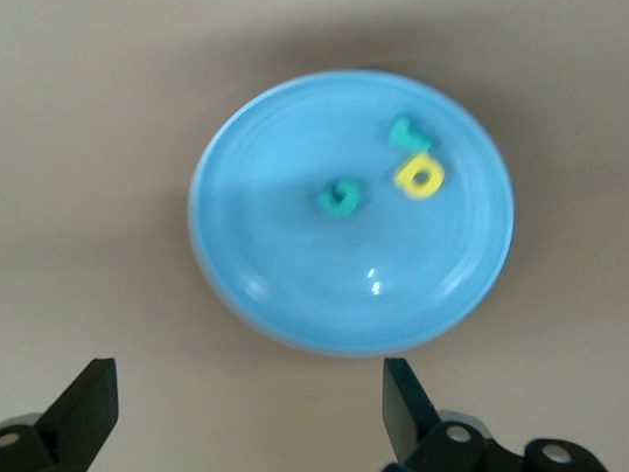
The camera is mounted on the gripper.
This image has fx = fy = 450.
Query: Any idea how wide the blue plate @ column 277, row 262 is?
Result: It's about 7.6 inches across.
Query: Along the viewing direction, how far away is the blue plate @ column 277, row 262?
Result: Depth: 12.5 inches.
